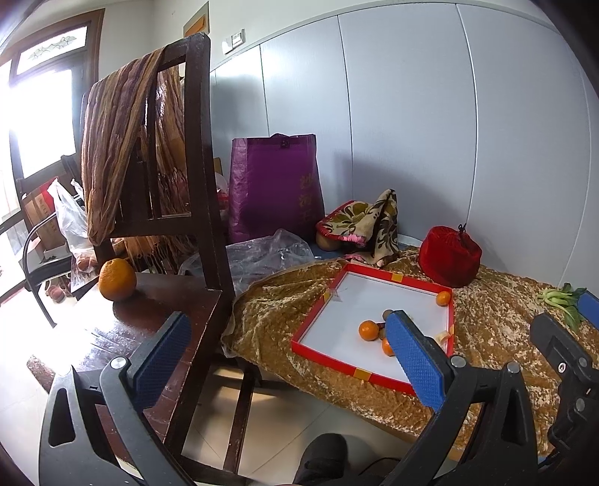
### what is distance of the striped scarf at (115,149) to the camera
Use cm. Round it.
Roughly 33 cm

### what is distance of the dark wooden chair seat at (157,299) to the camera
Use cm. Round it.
Roughly 38 cm

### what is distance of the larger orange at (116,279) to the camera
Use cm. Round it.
Roughly 34 cm

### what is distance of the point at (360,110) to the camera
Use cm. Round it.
Roughly 59 cm

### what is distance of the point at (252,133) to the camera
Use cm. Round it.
Roughly 96 cm

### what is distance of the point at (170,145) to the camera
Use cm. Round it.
Roughly 40 cm

